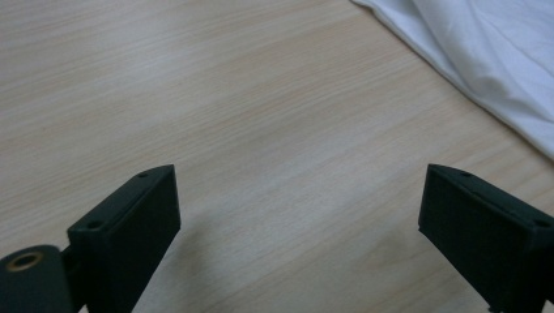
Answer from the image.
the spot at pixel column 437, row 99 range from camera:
6.3 inches
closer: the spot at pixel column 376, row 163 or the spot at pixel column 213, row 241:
The spot at pixel column 213, row 241
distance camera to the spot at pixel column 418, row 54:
7.1 inches
